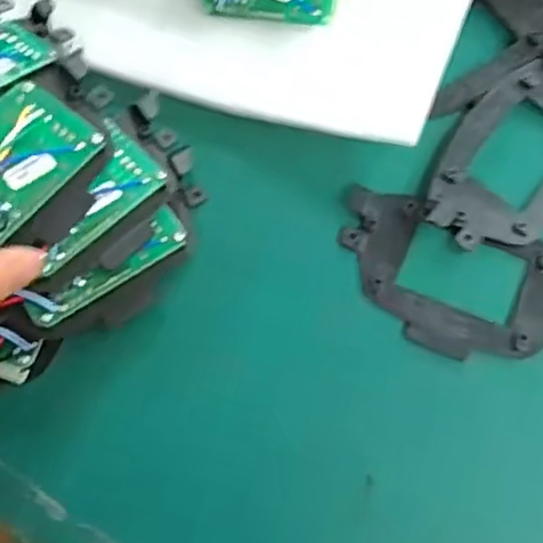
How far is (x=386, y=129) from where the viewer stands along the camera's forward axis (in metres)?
0.33

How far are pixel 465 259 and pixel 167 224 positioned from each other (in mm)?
145

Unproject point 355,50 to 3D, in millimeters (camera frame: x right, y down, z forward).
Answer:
(43, -114, 350)

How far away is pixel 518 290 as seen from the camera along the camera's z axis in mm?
326

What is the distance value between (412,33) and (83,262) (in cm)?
19.6

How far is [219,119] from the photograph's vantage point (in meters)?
0.36

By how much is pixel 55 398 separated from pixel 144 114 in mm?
141

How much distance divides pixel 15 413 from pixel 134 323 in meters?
0.06

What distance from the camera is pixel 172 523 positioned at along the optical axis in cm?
32.3

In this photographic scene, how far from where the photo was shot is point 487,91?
0.35 m

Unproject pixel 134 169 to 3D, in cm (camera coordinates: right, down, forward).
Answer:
(-6.7, -5.1, 34.6)

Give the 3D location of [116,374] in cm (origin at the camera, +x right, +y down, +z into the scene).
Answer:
(-7.0, 4.5, 33.8)

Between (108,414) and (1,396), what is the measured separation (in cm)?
5.2

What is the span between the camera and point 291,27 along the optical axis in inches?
14.34

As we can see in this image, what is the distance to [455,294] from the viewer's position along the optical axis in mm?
331

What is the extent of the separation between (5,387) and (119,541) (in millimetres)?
88

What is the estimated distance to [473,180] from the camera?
33.4cm

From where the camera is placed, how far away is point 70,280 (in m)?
0.33
